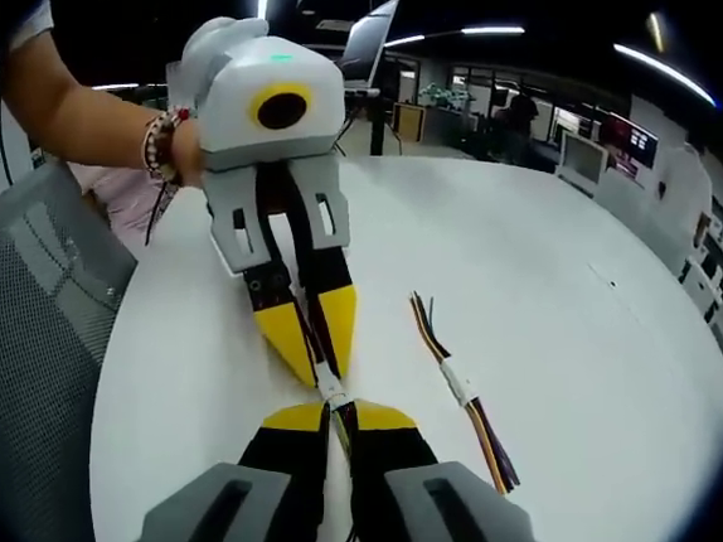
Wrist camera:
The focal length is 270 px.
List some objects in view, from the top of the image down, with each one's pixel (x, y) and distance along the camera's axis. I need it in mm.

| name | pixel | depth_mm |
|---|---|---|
| monitor | [499, 96] | 2967 |
| green plant | [437, 96] | 4075 |
| beaded bracelet | [156, 143] | 152 |

